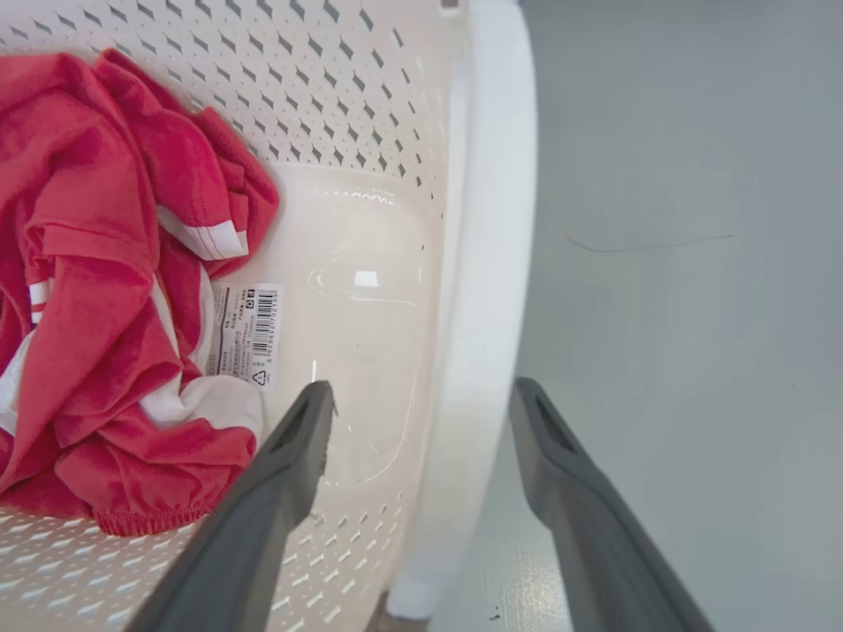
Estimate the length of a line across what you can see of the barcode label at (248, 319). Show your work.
True size: about 4.7 cm
Edge pixels: (242, 378), (252, 283)
Size in the image = sqrt((252 - 242)^2 + (378 - 283)^2) = 96 px
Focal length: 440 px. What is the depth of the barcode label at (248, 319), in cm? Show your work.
Distance = focal length * true size / size in the image = 440 * 4.7 / 96 = 21.5 cm
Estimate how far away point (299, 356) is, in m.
0.216
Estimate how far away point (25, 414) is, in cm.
16.6
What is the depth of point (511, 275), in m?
0.077
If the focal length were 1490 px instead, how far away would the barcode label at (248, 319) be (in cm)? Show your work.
Distance = focal length * true size / size in the image = 1490 * 4.7 / 96 = 72.9 cm
